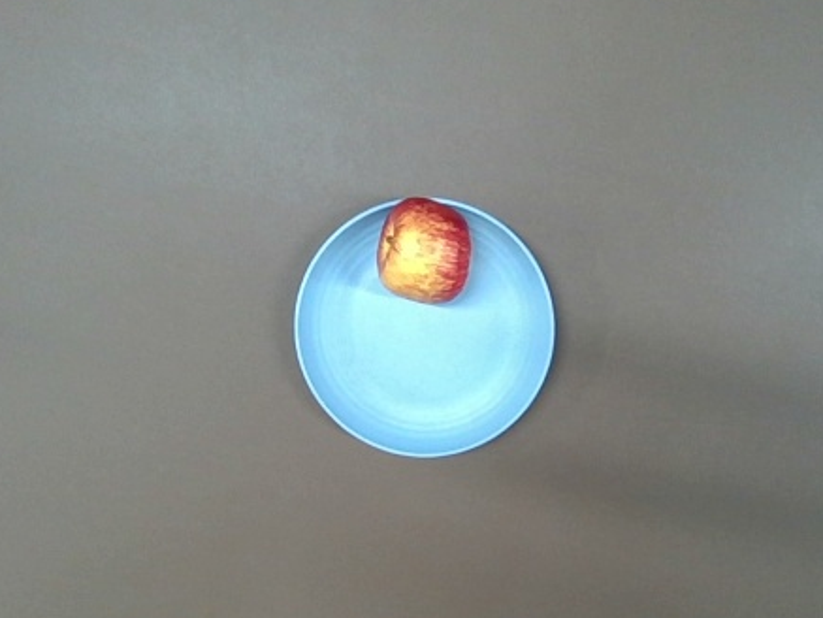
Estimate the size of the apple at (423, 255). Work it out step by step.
Actual span ~ 7.0 cm
Edges: (415, 301), (434, 203)
Span in the image = sqrt((434 - 415)**2 + (301 - 203)**2) = 100 px
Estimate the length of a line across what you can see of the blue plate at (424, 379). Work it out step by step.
Actual span ~ 20.3 cm
Edges: (296, 328), (554, 328)
Span in the image = 554 - 296 = 258 px
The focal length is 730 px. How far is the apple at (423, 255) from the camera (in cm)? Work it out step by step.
Depth = focal length * actual span / span in the image = 730 * 7.0 / 100 = 51.1 cm
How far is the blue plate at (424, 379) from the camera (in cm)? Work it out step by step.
Depth = focal length * actual span / span in the image = 730 * 20.3 / 258 = 57.4 cm
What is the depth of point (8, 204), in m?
0.58
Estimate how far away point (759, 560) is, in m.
0.62
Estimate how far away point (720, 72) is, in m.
0.54
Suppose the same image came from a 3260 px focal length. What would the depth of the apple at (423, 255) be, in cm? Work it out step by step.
Depth = focal length * actual span / span in the image = 3260 * 7.0 / 100 = 228.2 cm
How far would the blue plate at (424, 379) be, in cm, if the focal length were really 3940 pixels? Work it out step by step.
Depth = focal length * actual span / span in the image = 3940 * 20.3 / 258 = 310.0 cm
